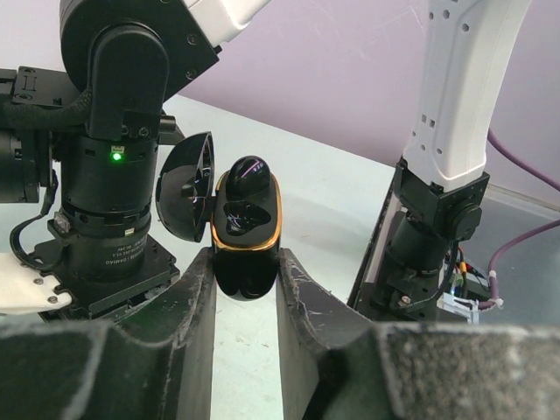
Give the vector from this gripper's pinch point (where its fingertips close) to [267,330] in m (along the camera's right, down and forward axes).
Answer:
(-0.001, 0.102, 0.225)

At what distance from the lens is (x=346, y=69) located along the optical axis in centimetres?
70.0

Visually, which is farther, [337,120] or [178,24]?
[337,120]

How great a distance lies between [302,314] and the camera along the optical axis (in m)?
0.084

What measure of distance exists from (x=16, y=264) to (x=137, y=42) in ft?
0.560

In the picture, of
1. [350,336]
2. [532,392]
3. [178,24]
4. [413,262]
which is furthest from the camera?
[413,262]

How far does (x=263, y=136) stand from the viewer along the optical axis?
0.712m

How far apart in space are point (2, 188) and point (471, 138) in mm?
355

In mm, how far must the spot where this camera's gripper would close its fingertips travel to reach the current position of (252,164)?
37

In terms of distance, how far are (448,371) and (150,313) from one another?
67mm

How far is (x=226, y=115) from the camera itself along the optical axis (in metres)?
0.766

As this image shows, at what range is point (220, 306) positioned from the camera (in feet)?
1.262

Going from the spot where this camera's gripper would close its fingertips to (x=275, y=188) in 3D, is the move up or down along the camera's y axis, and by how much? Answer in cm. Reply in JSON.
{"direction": "up", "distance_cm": 2.6}

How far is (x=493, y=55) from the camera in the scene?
0.294 metres

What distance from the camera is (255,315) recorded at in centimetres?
38.5

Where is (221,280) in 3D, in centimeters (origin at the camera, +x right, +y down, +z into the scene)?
(-1.9, 2.3, 12.1)

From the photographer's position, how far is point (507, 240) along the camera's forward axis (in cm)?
58.0

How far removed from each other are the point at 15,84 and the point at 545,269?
62.7 cm

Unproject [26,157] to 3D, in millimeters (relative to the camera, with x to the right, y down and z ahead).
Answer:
(-134, -28, 189)

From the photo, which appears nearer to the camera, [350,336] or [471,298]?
[350,336]

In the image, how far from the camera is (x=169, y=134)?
0.748 ft

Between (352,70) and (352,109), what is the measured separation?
2.88 inches

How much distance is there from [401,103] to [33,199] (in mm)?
640

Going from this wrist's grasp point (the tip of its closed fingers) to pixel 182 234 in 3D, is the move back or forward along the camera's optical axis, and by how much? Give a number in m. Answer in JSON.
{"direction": "back", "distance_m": 0.040}

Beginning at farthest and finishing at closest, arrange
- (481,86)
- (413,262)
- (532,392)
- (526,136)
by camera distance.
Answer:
(526,136) > (413,262) > (481,86) > (532,392)

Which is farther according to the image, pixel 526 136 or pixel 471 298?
pixel 526 136

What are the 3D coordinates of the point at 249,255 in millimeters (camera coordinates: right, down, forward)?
(-9, 14, 113)
